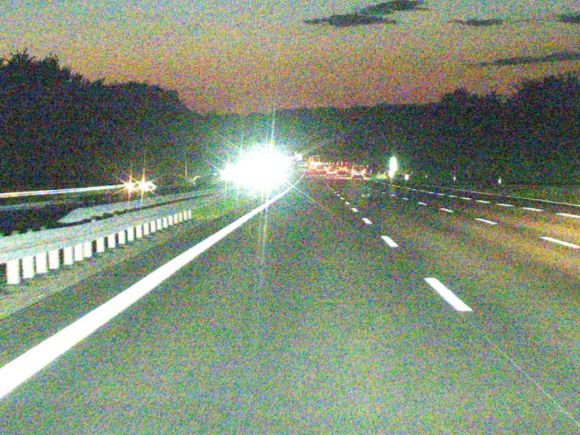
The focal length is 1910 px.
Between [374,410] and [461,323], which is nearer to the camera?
[374,410]

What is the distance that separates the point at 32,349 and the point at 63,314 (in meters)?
3.85

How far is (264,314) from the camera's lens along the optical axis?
66.5ft

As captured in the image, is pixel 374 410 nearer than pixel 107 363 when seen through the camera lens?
Yes

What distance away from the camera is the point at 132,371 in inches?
577

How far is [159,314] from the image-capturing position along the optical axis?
20827 millimetres

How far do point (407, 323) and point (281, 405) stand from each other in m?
6.58

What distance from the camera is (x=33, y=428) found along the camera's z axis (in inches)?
455

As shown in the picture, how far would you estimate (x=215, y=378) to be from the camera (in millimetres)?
14200

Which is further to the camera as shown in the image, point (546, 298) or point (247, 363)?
point (546, 298)

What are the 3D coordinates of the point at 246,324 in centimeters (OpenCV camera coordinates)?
(-43, 105, 1886)

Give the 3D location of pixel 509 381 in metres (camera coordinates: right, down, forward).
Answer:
(1.60, 1.19, 13.95)

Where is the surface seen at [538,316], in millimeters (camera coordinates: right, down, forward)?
(2603, 1028, 19966)

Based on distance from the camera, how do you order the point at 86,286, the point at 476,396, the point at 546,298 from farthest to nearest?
1. the point at 86,286
2. the point at 546,298
3. the point at 476,396

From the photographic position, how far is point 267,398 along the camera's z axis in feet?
42.4

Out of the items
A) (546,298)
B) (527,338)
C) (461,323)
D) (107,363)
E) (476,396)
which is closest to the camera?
(476,396)

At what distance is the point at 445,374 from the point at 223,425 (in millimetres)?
3328

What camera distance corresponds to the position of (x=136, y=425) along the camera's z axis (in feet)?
38.1

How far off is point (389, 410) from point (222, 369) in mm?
2648

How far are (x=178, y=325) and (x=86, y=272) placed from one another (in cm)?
961

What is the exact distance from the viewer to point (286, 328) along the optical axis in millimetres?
18782

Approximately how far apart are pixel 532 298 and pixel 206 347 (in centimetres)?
746

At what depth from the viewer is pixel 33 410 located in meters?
12.2
